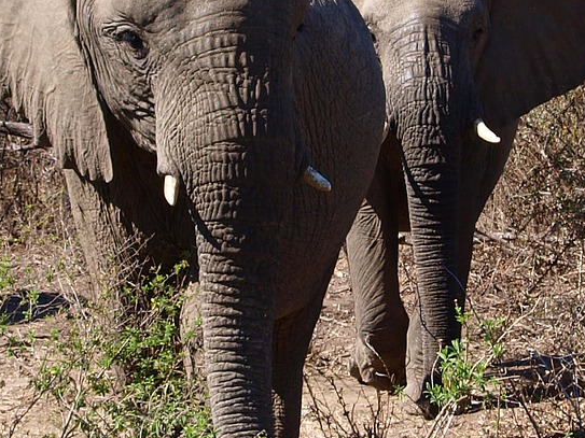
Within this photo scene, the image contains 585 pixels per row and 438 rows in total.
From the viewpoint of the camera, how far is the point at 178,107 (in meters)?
7.65

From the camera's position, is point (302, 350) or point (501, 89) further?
point (501, 89)

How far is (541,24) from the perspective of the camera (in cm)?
1561

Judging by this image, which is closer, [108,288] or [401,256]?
[108,288]

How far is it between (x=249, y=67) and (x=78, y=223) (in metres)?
2.09

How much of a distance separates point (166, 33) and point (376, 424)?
135 inches

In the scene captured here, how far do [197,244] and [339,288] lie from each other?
10.4 metres

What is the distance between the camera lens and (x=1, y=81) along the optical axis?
9.35 metres

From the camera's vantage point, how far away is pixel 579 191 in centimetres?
1319

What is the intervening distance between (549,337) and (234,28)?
13.0ft

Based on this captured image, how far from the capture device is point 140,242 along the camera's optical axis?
8916 mm

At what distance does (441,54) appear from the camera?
1337 cm

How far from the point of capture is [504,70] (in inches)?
596

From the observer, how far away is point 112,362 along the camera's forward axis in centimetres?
798

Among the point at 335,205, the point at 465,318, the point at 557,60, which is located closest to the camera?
the point at 465,318

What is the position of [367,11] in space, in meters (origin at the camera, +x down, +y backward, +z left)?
(-1.06, -13.69, -0.38)

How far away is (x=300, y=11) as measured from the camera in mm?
8240

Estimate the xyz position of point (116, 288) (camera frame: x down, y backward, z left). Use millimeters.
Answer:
(222, -8525, 558)

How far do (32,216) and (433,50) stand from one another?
4.41m

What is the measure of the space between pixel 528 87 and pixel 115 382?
279 inches

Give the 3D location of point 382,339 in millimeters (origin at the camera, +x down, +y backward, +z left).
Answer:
(620, -13810, -465)

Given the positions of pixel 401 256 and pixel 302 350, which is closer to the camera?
pixel 302 350

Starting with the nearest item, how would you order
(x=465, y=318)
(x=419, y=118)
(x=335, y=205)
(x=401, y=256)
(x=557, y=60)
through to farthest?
1. (x=465, y=318)
2. (x=335, y=205)
3. (x=419, y=118)
4. (x=557, y=60)
5. (x=401, y=256)
